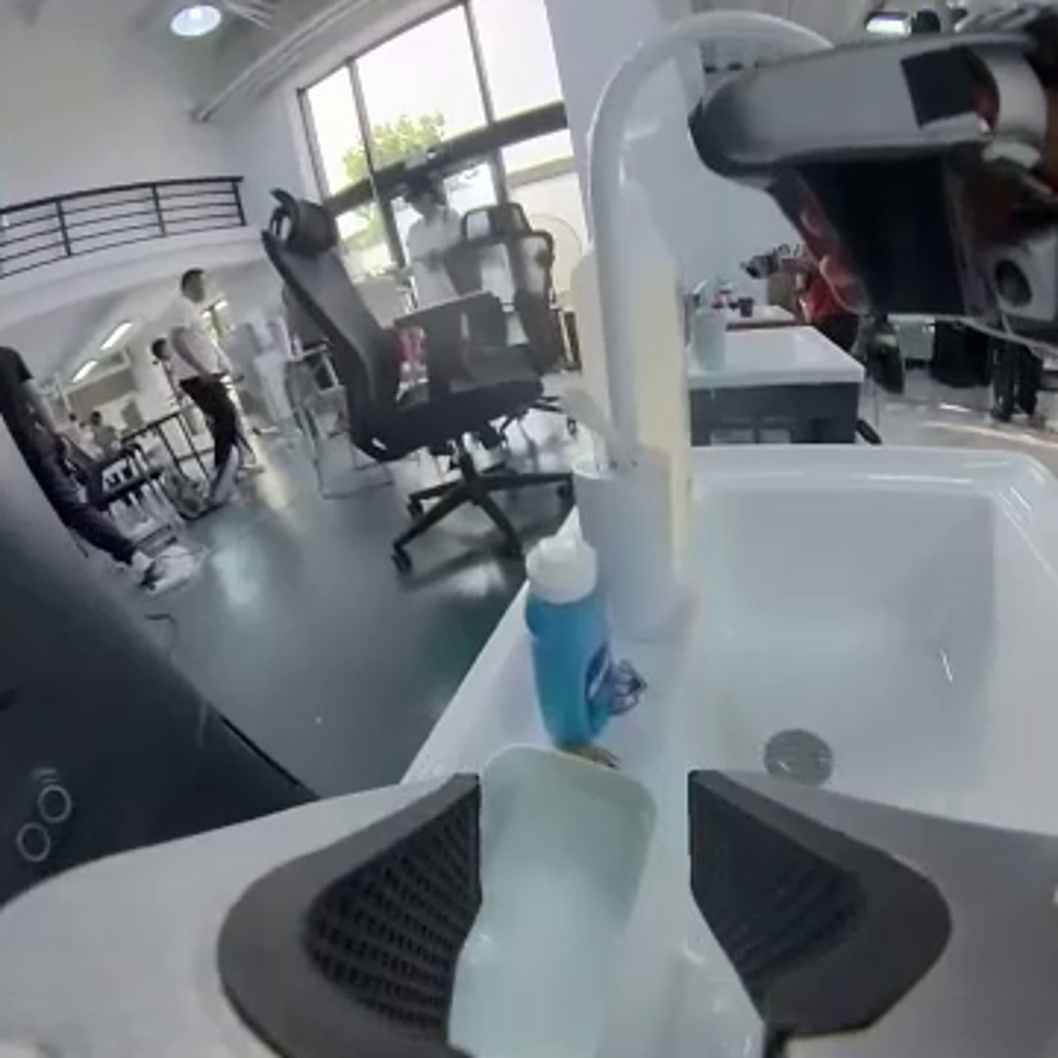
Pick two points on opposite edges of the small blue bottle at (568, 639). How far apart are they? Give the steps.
True size ≈ 3.2 cm
Edge pixels: (534, 641), (607, 637)
Apparent size = √((607 − 534)² + (641 − 637)²) = 73 px
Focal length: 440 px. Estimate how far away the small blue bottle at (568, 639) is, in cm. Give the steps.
Depth = focal length × true size / apparent size = 440 × 3.2 / 73 = 19.3 cm
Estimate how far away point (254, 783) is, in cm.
29.7
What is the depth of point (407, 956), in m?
0.06
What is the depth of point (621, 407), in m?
0.23
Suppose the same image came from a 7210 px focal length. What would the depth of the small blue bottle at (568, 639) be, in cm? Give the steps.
Depth = focal length × true size / apparent size = 7210 × 3.2 / 73 = 316.1 cm
